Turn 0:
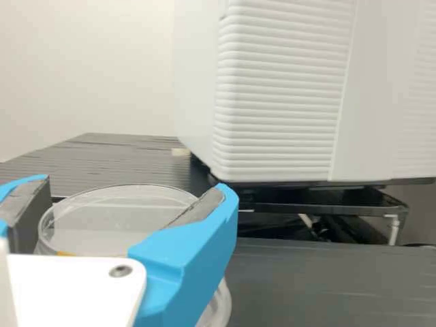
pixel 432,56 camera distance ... 30.4 centimetres
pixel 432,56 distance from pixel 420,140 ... 8.6 centimetres
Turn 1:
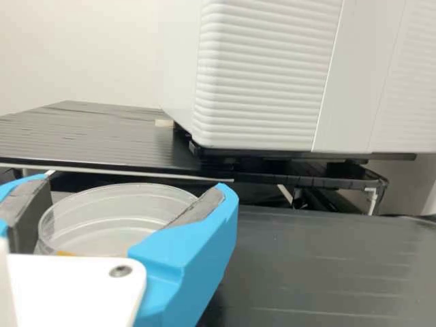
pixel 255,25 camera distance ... 26.0 centimetres
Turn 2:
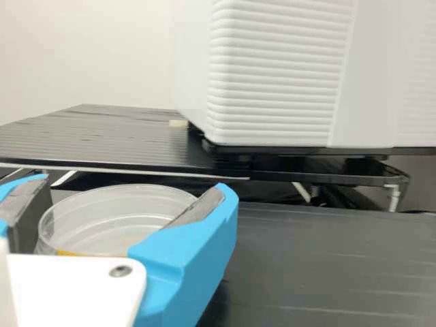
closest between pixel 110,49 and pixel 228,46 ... pixel 228,46
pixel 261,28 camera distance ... 25.7 centimetres
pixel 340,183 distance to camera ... 36.1 centimetres
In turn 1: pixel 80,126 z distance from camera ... 58.1 centimetres
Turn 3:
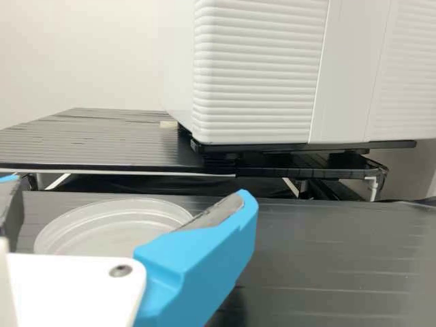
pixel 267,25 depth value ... 27.5 centimetres
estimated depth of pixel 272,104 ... 30.3 centimetres
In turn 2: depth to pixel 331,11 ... 26.2 centimetres
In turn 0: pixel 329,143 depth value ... 31.0 centimetres
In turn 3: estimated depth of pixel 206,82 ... 28.3 centimetres
